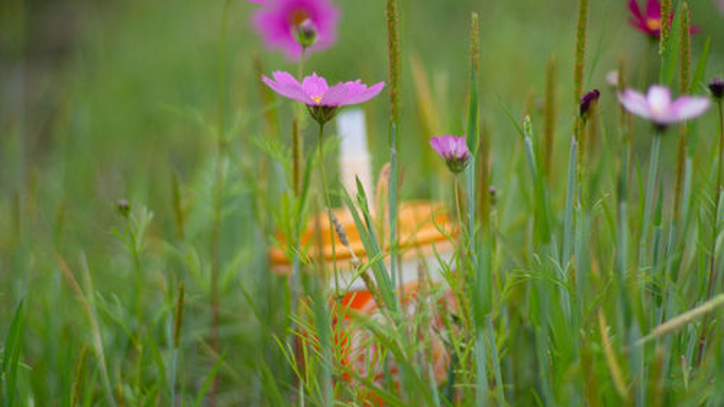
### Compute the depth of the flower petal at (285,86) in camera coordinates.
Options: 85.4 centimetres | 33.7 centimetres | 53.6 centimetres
53.6 centimetres

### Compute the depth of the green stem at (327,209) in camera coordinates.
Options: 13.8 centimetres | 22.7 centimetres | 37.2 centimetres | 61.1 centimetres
61.1 centimetres

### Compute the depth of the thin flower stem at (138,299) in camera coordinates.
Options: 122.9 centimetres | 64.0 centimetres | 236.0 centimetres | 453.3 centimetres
64.0 centimetres

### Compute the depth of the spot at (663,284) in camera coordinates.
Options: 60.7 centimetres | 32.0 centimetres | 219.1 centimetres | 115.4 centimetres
60.7 centimetres

